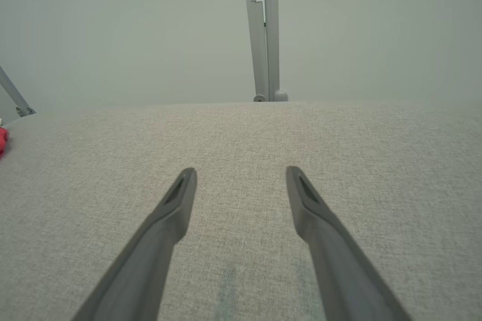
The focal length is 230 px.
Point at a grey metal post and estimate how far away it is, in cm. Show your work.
Location: (261, 47)
Opposite edges: (251, 47), (278, 45)
Span in the image = √((278 − 251)² + (47 − 45)²) = 27 px
True span ≈ 7.0 cm
Distance = focal length × true span ÷ span in the image = 230 × 7.0 ÷ 27 = 59.6 cm
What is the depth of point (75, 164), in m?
0.274
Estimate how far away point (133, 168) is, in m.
0.248
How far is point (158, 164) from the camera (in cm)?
24.7
